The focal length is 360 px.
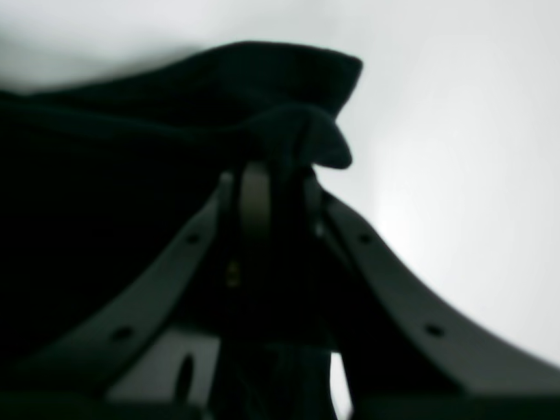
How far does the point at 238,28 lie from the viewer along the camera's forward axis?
0.198 metres

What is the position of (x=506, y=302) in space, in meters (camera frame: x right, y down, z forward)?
(0.186, 0.076, 0.292)

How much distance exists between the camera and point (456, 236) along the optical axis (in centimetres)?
27.1

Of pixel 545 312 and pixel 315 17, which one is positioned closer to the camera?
pixel 315 17

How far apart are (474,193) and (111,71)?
0.259m

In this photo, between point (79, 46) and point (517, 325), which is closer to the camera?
point (79, 46)

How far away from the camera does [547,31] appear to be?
0.909 ft

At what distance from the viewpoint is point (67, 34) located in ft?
0.563

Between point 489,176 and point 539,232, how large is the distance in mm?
72

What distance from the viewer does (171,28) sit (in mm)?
185

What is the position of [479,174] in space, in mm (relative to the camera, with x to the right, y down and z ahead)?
(152, -27, 271)

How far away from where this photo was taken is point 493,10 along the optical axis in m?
0.260

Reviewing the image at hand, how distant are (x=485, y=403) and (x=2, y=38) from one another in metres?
0.224

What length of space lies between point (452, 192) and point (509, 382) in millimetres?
241

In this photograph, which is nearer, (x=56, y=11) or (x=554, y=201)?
(x=56, y=11)

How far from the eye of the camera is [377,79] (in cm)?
24.0

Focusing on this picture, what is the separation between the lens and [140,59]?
0.596ft

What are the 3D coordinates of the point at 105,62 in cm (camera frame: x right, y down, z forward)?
(-8.8, -7.5, 17.8)

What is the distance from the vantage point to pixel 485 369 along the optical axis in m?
0.051

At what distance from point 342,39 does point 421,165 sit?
104 millimetres

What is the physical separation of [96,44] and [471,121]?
252 mm
